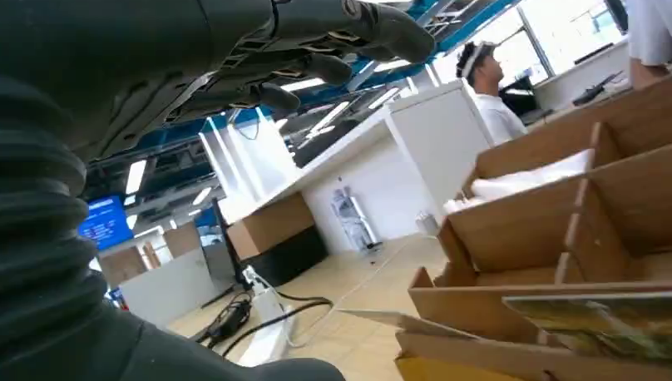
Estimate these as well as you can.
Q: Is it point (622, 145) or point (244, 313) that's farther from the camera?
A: The more distant is point (244, 313).
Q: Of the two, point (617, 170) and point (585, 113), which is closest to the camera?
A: point (617, 170)
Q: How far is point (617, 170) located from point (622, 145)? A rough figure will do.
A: Just about 4 centimeters.
